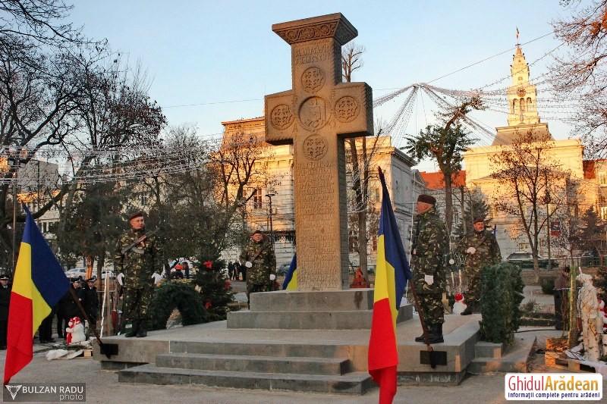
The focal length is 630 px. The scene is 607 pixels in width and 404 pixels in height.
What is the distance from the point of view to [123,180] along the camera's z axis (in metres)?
28.5

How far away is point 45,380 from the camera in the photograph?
31.5ft

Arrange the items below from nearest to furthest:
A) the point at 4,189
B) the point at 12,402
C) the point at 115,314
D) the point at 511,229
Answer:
the point at 12,402
the point at 115,314
the point at 4,189
the point at 511,229

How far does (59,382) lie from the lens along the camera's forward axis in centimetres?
925

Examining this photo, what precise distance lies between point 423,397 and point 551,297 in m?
22.8

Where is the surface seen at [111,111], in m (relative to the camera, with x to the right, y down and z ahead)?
(-8.47, -4.01, 27.58)

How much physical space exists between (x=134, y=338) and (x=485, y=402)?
18.7 feet

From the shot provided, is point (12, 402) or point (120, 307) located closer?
point (12, 402)

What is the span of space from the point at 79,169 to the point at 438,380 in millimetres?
18686

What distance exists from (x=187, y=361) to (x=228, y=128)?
3267cm

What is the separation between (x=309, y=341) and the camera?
8.92m

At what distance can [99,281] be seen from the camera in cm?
2186

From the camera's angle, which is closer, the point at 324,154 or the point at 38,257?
the point at 38,257

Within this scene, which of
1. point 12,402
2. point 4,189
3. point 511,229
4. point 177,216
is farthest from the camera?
point 511,229

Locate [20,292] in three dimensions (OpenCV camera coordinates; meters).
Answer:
(-3.60, 1.15, 7.98)

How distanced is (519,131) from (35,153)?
101ft

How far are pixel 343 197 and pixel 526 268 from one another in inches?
1423

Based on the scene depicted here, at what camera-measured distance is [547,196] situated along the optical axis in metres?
39.4

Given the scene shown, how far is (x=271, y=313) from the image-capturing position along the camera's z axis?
10672 millimetres

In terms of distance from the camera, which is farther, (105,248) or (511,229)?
(511,229)

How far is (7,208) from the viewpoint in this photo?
30.0m

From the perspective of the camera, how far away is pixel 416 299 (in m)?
7.89

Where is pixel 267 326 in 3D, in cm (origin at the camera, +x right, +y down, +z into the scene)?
(-61, 211, 1064)
